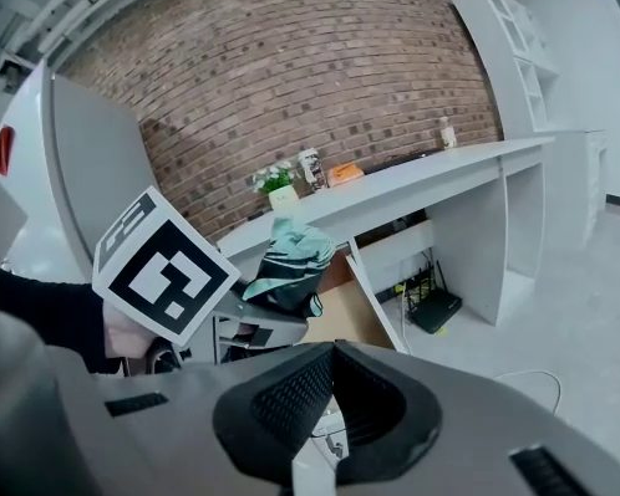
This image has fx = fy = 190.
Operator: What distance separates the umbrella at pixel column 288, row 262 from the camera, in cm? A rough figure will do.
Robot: 18 cm
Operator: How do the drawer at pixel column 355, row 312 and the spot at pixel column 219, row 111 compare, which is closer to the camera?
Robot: the drawer at pixel column 355, row 312
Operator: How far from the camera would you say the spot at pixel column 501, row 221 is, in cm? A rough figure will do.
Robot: 41 cm
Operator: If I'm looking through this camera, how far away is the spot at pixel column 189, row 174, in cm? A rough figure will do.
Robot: 78 cm
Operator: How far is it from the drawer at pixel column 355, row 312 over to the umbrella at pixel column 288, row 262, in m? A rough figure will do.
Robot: 0.29 m
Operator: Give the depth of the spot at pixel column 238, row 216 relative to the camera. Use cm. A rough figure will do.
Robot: 87 cm
